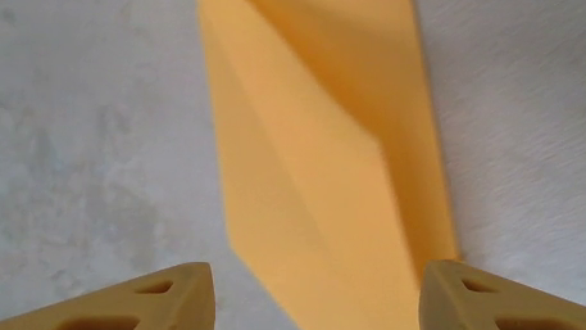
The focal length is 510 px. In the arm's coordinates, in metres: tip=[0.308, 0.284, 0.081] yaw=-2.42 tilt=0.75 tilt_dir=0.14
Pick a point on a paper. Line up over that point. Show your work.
Paper: pixel (336, 194)
Where the gripper would land: (462, 203)
Offset right in the image ≈ -0.042 m
Offset up in the image ≈ -0.003 m
Image right, in the arm's axes = (cos(yaw), sin(yaw)) = (cos(-2.42), sin(-2.42)) = (-0.751, -0.661)
Image up, in the arm's axes = (-sin(yaw), cos(yaw)) = (0.661, -0.751)
Move = offset right × image right + offset up × image up = -0.042 × (-0.751, -0.661) + (-0.003) × (0.661, -0.751) = (0.030, 0.030) m
New position = tip + move = (0.308, 0.284) + (0.030, 0.030) = (0.338, 0.314) m
Distance to move = √(0.030² + 0.030²) = 0.042 m
Lined up before moving (within 0.02 m)? 0.042 ≥ 0.02, so no
